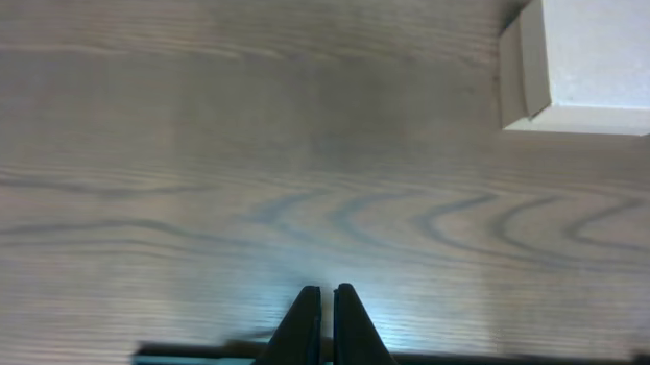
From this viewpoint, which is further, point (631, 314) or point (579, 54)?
point (631, 314)

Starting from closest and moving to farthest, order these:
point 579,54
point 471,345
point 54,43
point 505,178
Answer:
point 579,54, point 471,345, point 505,178, point 54,43

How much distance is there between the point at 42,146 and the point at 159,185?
171mm

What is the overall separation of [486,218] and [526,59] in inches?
7.72

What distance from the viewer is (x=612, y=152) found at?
44.7cm

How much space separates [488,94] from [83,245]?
1.865 feet

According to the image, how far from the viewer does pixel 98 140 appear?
1.477ft

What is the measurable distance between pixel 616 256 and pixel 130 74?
684mm

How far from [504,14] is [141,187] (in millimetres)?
552

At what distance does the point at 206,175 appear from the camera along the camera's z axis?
442mm

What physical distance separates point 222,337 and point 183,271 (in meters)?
0.095

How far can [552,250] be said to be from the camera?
0.428 m

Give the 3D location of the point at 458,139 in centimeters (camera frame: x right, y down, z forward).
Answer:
(17.7, -5.8, 44.9)

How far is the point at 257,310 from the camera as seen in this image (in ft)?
1.367

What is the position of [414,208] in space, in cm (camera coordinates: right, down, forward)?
(11.5, 3.3, 43.6)

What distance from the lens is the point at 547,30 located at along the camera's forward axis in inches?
14.29

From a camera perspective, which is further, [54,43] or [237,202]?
[54,43]

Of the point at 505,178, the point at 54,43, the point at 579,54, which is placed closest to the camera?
the point at 579,54

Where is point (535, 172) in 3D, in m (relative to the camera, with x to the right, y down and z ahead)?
(0.277, -0.013, 0.443)

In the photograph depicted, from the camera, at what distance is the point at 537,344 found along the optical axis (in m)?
0.411

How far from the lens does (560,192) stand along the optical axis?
1.441 ft

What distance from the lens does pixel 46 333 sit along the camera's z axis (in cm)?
41.3

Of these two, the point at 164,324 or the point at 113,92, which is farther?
the point at 113,92
